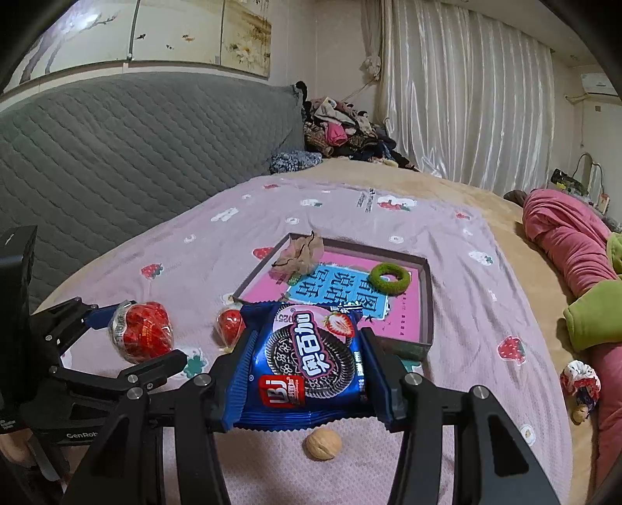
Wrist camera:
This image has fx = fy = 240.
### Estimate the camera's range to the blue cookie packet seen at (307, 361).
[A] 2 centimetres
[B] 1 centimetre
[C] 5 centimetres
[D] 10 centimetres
[D] 10 centimetres

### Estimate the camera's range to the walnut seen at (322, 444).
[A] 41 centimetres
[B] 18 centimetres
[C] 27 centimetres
[B] 18 centimetres

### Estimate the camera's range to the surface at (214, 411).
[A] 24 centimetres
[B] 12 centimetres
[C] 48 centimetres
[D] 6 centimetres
[D] 6 centimetres

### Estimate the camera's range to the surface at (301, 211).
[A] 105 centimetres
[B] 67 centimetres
[B] 67 centimetres

